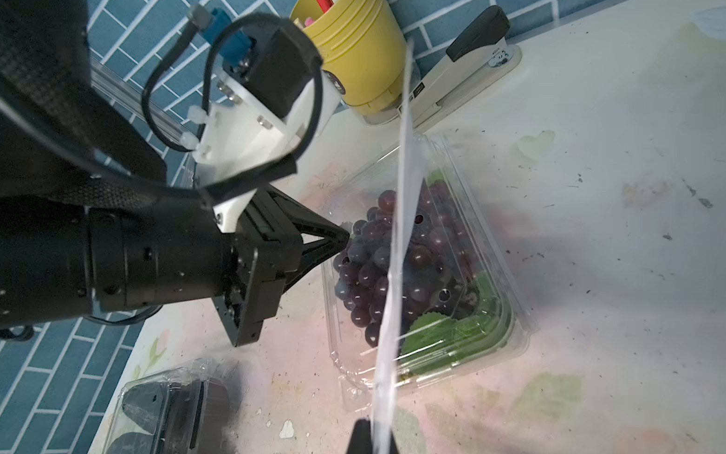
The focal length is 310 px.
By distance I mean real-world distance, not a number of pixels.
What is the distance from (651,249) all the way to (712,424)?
4.31 inches

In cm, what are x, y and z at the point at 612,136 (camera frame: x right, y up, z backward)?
(22.6, 7.6, -28.9)

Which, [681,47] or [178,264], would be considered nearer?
[178,264]

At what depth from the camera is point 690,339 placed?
0.198 meters

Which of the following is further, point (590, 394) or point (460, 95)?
point (460, 95)

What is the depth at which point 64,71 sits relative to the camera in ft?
0.327

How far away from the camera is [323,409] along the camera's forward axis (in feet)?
1.049

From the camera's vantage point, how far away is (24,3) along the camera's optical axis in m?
0.091

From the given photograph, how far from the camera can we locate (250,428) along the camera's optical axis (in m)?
0.363

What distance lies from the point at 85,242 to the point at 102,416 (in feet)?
2.348

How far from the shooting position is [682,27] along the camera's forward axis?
0.301 m

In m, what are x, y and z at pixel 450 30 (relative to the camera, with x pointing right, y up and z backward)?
(0.119, 0.248, -0.449)

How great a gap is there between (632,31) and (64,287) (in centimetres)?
49.1

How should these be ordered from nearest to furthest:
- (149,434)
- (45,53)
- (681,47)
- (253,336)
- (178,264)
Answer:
(45,53) → (178,264) → (253,336) → (681,47) → (149,434)

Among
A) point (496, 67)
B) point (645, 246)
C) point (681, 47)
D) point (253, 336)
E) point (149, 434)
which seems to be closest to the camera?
point (253, 336)

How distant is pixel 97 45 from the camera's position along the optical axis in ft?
2.031

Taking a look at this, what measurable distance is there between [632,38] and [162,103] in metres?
0.816

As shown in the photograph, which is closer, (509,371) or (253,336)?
(253,336)

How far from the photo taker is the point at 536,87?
359mm

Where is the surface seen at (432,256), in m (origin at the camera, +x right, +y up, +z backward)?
(0.053, -0.021, -0.237)

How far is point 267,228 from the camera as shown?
165 mm

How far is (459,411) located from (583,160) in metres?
0.238

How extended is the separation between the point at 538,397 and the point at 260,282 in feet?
0.711
